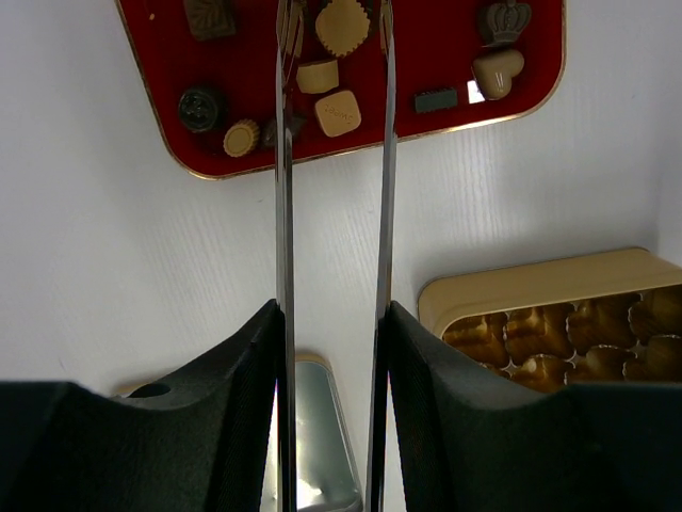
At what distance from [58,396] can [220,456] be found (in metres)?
0.037

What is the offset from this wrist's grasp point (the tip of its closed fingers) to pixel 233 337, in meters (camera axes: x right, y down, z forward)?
(-0.024, 0.002, -0.043)

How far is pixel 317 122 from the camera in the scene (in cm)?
26.0

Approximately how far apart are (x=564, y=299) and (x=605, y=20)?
6.71 inches

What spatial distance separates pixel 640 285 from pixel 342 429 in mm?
244

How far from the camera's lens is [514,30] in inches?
9.22

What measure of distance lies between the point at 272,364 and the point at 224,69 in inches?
8.08

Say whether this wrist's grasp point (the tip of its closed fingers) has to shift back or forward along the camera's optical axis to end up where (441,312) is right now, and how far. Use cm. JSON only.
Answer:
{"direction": "forward", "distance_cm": 11.9}

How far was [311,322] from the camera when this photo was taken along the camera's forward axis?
31.7 centimetres

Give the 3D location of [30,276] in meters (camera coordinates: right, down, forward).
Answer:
(-0.220, 0.013, 0.293)

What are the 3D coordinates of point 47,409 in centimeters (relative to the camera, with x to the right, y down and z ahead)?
(-2.3, 1.2, 3.3)

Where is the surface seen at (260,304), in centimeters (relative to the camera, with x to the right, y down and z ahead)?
(-6.0, 3.4, 30.9)

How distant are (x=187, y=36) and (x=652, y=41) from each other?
0.929ft

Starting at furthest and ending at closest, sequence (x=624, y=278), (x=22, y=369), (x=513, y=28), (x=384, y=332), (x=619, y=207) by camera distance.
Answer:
(x=22, y=369)
(x=619, y=207)
(x=624, y=278)
(x=513, y=28)
(x=384, y=332)

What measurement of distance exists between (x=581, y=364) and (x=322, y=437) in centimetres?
21.3

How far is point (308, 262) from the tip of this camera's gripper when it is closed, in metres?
0.152

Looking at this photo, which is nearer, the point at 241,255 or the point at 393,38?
the point at 393,38

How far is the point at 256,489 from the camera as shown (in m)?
0.093

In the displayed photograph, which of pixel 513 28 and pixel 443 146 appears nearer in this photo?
pixel 513 28

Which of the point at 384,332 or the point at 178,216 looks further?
the point at 178,216

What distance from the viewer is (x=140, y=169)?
10.62 inches

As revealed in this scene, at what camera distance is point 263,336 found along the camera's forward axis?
0.107 meters

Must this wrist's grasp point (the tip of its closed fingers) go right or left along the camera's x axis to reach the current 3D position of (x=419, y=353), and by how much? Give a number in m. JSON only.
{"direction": "right", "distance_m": 0.021}

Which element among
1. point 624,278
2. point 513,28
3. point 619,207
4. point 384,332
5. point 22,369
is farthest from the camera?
point 22,369

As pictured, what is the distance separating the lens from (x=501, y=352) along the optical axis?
0.285 metres

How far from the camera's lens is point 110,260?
29.1 cm

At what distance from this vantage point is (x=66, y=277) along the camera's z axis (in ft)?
0.966
